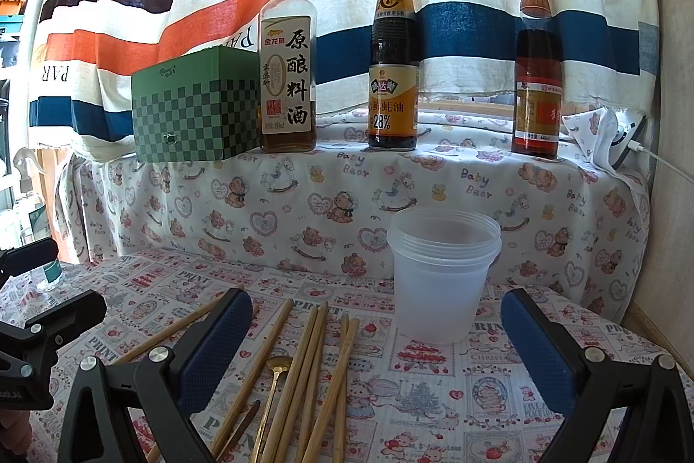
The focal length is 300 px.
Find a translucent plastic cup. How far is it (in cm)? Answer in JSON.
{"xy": [445, 253], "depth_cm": 20.8}
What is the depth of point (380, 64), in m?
0.313
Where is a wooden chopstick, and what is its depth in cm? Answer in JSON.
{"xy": [346, 344], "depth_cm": 23.7}
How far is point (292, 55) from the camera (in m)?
0.299
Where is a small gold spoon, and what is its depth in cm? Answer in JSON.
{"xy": [279, 364], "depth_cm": 20.9}
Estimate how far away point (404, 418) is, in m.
0.167
